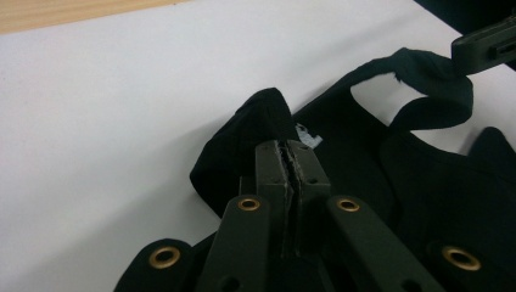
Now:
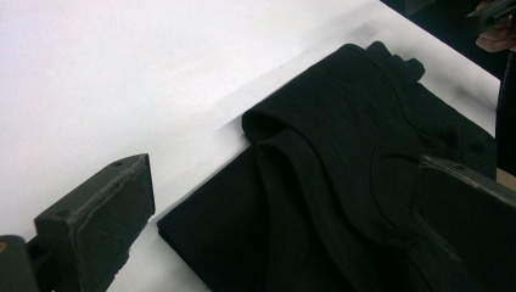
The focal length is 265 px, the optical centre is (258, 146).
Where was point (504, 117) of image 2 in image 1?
out of view
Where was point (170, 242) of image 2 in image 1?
moved
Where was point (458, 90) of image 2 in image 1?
out of view
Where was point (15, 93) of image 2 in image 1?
out of view
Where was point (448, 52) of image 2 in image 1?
out of view
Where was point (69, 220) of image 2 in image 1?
on the gripper
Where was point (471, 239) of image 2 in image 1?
on the gripper
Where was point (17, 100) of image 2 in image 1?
out of view
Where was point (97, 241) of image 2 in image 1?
on the gripper
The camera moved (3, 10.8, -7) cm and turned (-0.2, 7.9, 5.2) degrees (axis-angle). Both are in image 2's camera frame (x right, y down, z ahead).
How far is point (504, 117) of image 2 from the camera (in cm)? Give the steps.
In image 1: out of view, so can't triangulate
Depth by eye ≈ 40.8 cm
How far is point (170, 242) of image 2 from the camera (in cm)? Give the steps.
In image 1: it moved, so can't triangulate
Depth by eye ≈ 14.0 cm
